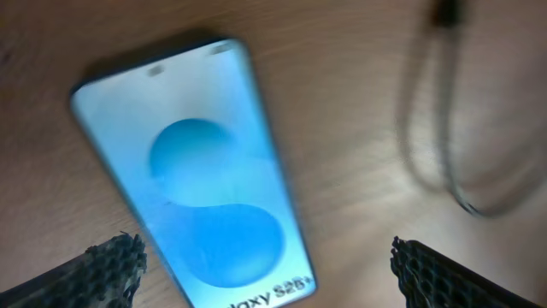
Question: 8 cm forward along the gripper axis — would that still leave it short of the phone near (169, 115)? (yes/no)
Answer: No

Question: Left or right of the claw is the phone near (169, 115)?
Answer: Left

